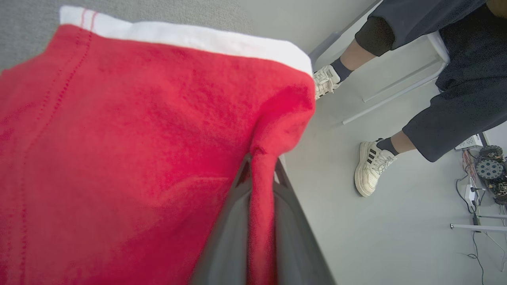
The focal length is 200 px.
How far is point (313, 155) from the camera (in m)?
0.880
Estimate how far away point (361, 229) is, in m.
0.883
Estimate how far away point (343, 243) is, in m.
0.820
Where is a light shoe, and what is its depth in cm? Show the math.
Pixel: (326, 79)
Edge pixels: (319, 69), (329, 92)
Size in pixels = √((329 − 319)² + (92 − 69)²) = 25 px
Physical size ≈ 9.5 cm
Distance = focal length × physical size / size in pixels = 200 × 9.5 / 25 = 76.0 cm
